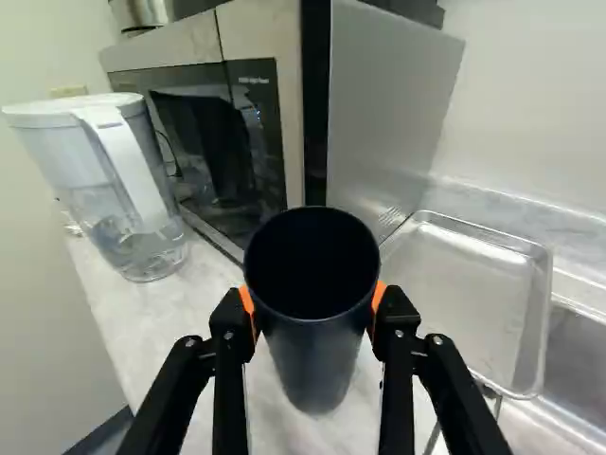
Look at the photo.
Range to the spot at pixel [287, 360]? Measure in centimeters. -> 12.7 centimetres.
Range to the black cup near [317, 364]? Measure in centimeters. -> 12.2 centimetres.
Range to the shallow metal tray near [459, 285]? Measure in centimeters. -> 36.2 centimetres.
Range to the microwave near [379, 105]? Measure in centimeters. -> 22.5 centimetres.
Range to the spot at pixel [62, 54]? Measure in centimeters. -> 46.1 centimetres.
